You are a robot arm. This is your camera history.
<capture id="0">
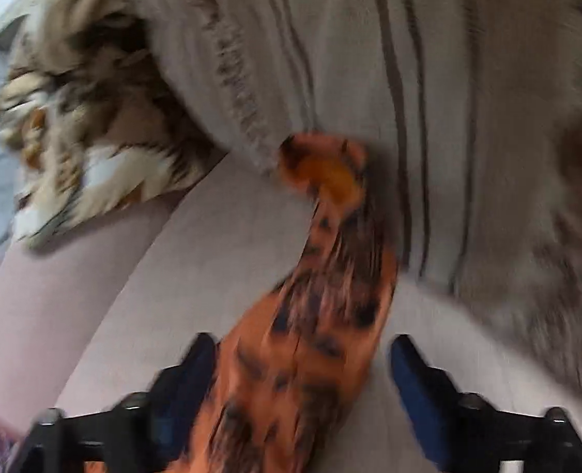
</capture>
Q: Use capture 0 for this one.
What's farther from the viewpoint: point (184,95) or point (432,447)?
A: point (184,95)
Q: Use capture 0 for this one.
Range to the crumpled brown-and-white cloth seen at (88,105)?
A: 35.8 cm
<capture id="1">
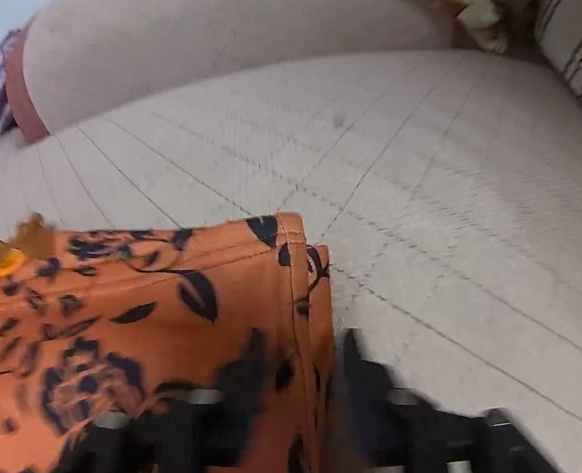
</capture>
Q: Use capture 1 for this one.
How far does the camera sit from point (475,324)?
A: 13.6 cm
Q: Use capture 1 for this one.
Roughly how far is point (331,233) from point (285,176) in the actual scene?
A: 6.2 cm
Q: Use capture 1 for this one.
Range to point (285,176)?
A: 22.2 cm
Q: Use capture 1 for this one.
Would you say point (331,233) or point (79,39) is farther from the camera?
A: point (79,39)
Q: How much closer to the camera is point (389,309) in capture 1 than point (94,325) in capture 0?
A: 28.1 cm
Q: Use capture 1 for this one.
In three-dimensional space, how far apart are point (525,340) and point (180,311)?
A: 17.8 cm
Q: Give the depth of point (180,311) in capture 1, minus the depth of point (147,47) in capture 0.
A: -16.9 cm
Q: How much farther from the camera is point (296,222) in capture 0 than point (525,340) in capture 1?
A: 14.6 cm
